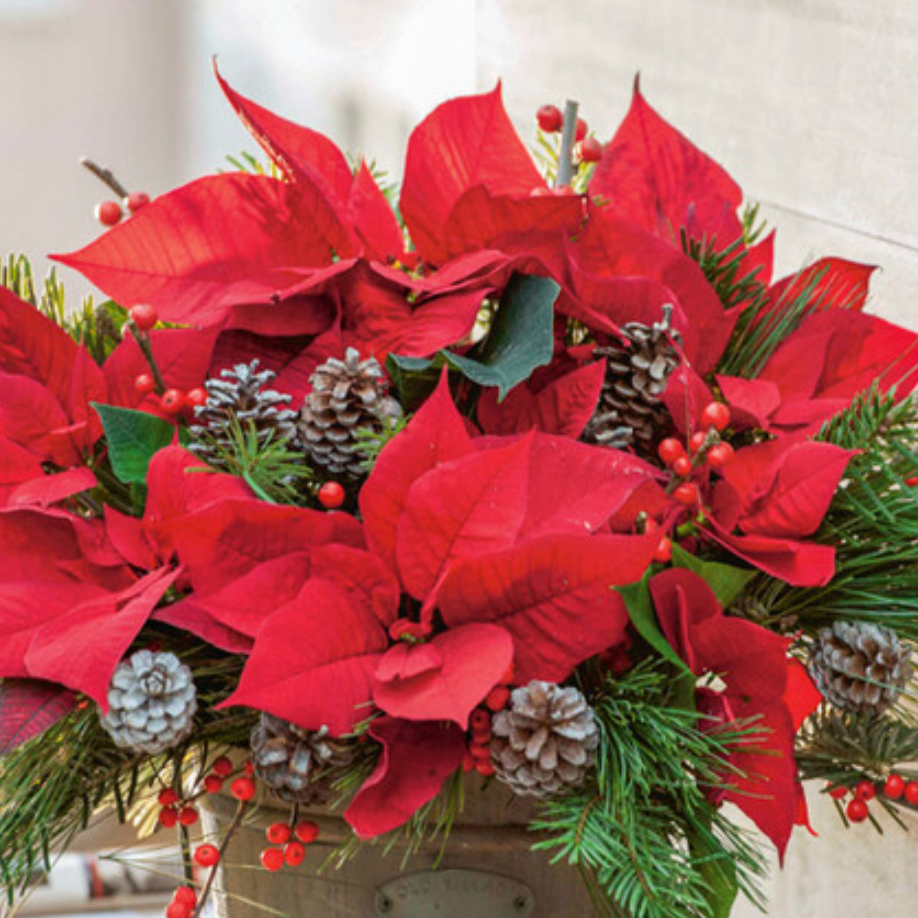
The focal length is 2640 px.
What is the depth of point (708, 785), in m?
1.12
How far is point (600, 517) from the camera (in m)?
1.10
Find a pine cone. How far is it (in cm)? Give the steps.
Pixel: (635, 387)
Edge pixels: (620, 446), (664, 306)
Apparent size = √((664 − 620)² + (446 − 306)²) = 147 px
True size ≈ 6.5 cm
Depth = focal length × true size ÷ apparent size = 2640 × 6.5 ÷ 147 = 116.7 cm
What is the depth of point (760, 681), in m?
1.12
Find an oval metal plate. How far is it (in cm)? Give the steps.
Pixel: (453, 905)
Edge pixels: (376, 905), (532, 905)
Apparent size = 532 − 376 = 156 px
True size ≈ 7.0 cm
Depth = focal length × true size ÷ apparent size = 2640 × 7.0 ÷ 156 = 118.5 cm
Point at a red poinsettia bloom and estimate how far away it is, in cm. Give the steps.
Pixel: (431, 567)
Edge pixels: (168, 620), (655, 475)
Apparent size = √((655 − 168)² + (620 − 475)²) = 508 px
True size ≈ 21.2 cm
Depth = focal length × true size ÷ apparent size = 2640 × 21.2 ÷ 508 = 110.2 cm
